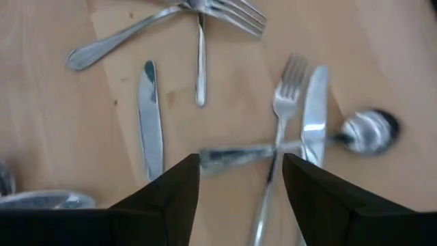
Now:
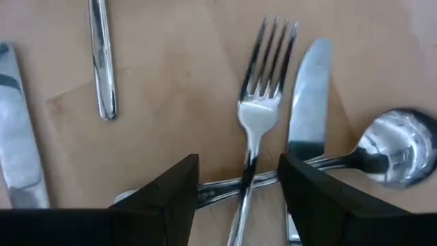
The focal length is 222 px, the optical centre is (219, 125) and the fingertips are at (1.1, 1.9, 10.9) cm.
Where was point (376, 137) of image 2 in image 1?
[356, 124]
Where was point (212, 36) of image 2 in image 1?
[260, 63]
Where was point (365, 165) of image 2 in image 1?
[349, 140]
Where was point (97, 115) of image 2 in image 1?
[193, 103]
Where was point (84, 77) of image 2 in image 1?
[188, 83]
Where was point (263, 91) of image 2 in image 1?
[287, 94]
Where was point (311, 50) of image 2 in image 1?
[315, 72]
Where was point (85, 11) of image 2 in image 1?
[193, 51]
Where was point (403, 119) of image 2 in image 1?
[374, 116]
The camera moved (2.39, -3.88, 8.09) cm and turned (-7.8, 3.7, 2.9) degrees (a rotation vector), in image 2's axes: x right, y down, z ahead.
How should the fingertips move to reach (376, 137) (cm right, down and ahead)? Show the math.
Same point in image 1: (356, 124)
Lens distortion: small
Corrected for the turn = (356, 124) rotated by (7.8, -3.7, -2.9) degrees = (337, 88)
Parallax in y = 88 - 137 = -49 px
Pixels from centre = 88 - 125 = -37 px
Depth = (focal length · move down - pixels from centre · move ahead) / parallax = (222 · (-3.88) - (-37) · 8.09) / (-49) = (-861.36 - (-299.33)) / (-49) = -562.03 / (-49) = 11.5 cm
Right of the camera = (x - centre x) · depth / focal length = (376 - 219) · 11.5 / 222 = 8.1 cm
Down from the camera = (y - centre y) · depth / focal length = (137 - 125) · 11.5 / 222 = 0.6 cm
From the fingertips = (right, down, depth) - fingertips = (8.1, 0.6, 11.5) - (1.1, 1.9, 10.9) = (7.0, -1.3, 0.6) cm
Between the fingers? no
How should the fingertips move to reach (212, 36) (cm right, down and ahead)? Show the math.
Same point in image 1: (260, 63)
Lens distortion: small
Corrected for the turn = (260, 63) rotated by (7.8, -3.7, -2.9) degrees = (243, 28)
Parallax in x = 243 - 212 = 31 px
Pixels from centre = 243 - 219 = 24 px
Depth = (focal length · move right - pixels from centre · move ahead) / parallax = (222 · 2.39 - 24 · 8.09) / 31 = (530.58 - 194.16) / 31 = 336.42 / 31 = 10.9 cm
Right of the camera = (x - centre x) · depth / focal length = (212 - 219) · 10.9 / 222 = -0.3 cm
Down from the camera = (y - centre y) · depth / focal length = (36 - 125) · 10.9 / 222 = -4.4 cm
From the fingertips = (right, down, depth) - fingertips = (-0.3, -4.4, 10.9) - (1.1, 1.9, 10.9) = (-1.4, -6.3, 0.0) cm
Between the fingers? no
